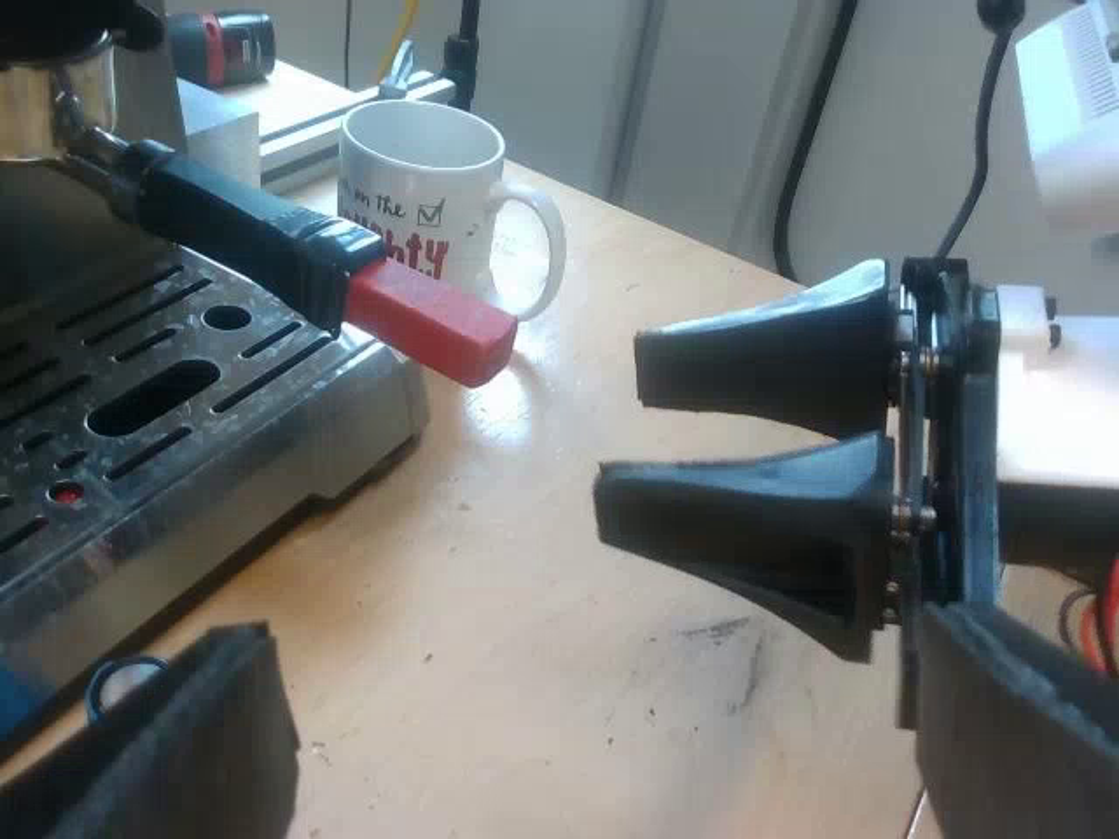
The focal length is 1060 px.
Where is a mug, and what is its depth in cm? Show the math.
Position in the image: (425, 191)
Edge pixels: (341, 139), (566, 252)
Size in pixels = √((566 − 341)² + (252 − 139)²) = 252 px
Physical size ≈ 12.1 cm
Depth = focal length × physical size / size in pixels = 1060 × 12.1 / 252 = 50.9 cm
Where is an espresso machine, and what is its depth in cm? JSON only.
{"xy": [200, 383], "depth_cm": 41.7}
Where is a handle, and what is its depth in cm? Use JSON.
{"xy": [502, 191], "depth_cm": 52.6}
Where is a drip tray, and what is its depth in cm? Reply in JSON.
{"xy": [177, 409], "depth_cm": 39.0}
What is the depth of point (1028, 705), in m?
0.09
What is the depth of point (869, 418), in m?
0.29
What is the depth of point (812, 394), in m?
0.30
